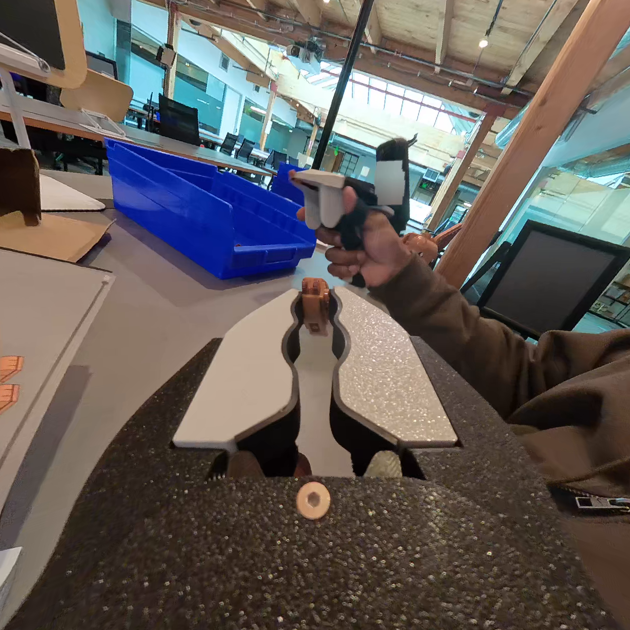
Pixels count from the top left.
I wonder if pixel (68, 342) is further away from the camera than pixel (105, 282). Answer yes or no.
No
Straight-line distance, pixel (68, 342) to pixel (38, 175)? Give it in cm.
31.1
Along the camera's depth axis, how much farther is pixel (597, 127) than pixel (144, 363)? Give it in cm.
335.6
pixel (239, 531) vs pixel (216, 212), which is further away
pixel (216, 212)
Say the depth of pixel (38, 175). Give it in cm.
30.8
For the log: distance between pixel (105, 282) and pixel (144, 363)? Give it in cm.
7.3
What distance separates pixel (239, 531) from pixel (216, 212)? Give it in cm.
34.8
